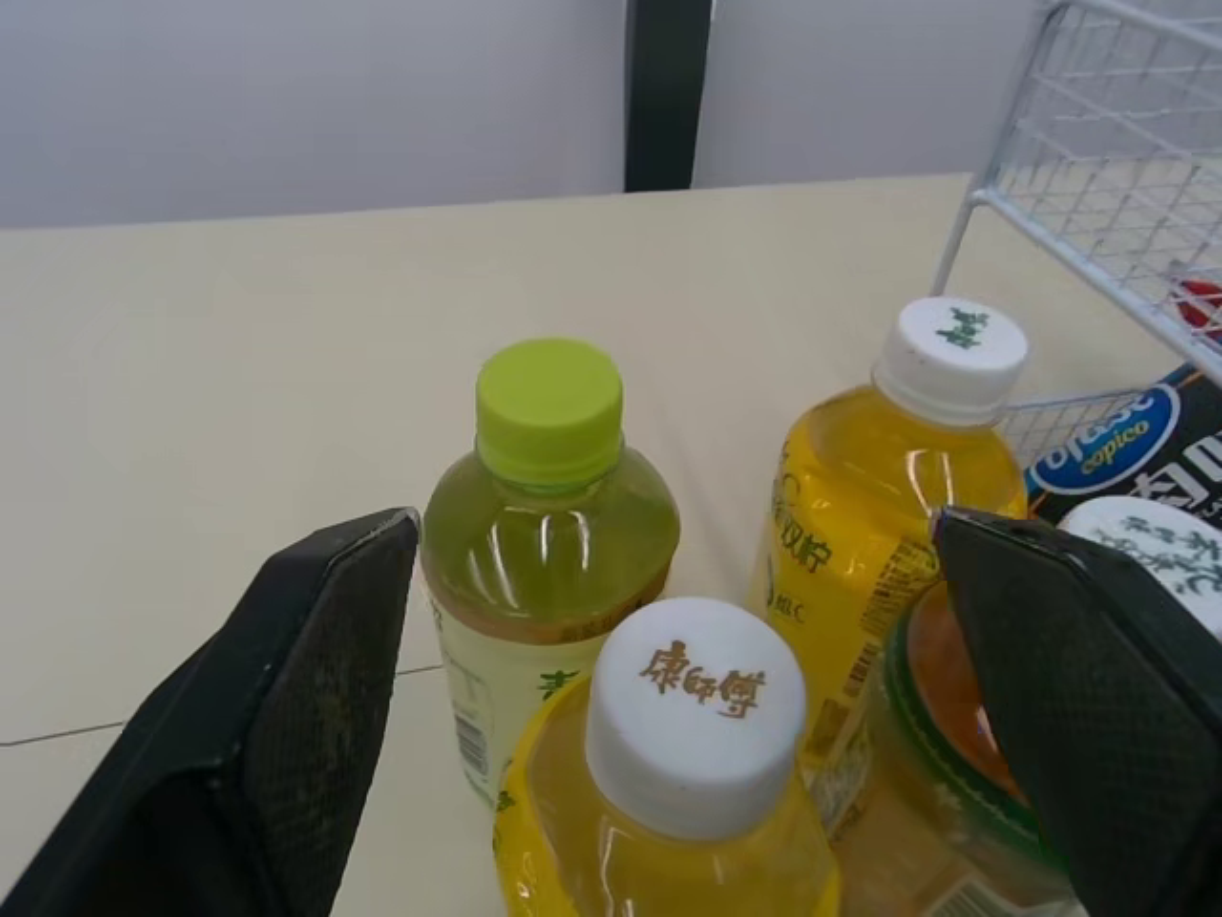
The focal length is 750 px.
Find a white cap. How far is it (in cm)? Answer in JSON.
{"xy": [697, 696], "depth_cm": 10.0}
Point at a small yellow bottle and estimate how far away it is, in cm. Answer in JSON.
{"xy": [902, 447], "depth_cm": 17.6}
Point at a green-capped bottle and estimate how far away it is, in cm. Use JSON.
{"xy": [548, 524], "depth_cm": 15.6}
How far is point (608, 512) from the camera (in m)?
0.159
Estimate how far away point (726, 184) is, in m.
0.763
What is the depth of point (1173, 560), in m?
0.120
